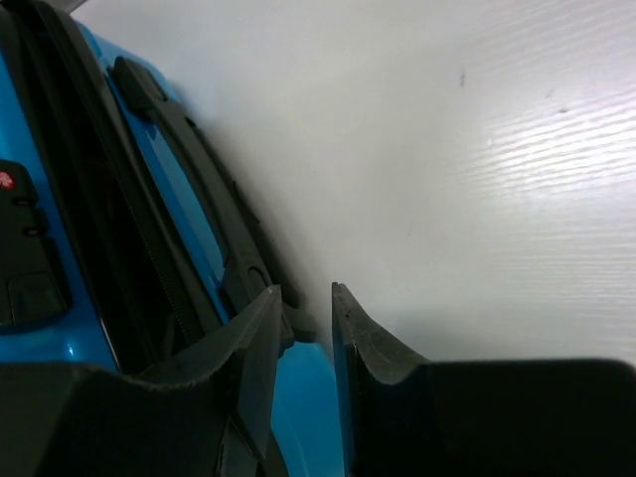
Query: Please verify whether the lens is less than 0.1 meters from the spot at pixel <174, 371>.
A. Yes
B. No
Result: A. Yes
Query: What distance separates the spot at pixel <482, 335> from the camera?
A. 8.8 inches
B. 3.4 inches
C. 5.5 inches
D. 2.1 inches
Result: A. 8.8 inches
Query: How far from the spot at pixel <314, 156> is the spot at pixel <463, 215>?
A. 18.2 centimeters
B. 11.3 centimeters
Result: B. 11.3 centimeters
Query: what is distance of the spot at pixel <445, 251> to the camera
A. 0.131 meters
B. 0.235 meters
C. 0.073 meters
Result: B. 0.235 meters
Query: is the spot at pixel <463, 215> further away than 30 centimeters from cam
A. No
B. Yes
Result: A. No
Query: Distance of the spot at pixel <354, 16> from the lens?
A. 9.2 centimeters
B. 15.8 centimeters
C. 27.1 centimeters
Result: C. 27.1 centimeters
